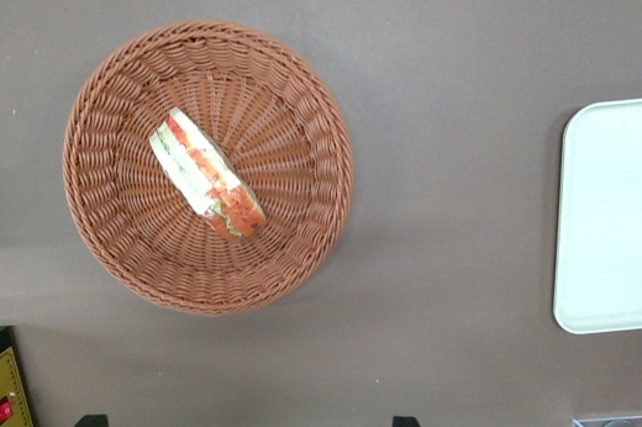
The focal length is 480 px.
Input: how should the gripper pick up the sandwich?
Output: gently, without squashing it
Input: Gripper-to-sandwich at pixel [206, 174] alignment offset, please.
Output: left by 0.060 m; up by 0.092 m
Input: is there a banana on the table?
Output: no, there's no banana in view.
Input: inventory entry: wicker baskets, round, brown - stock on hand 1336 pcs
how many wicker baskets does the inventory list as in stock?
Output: 1336 pcs
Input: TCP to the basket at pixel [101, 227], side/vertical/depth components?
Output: left by 0.187 m; up by 0.040 m; forward by 0.359 m
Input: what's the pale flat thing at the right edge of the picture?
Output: a white tray
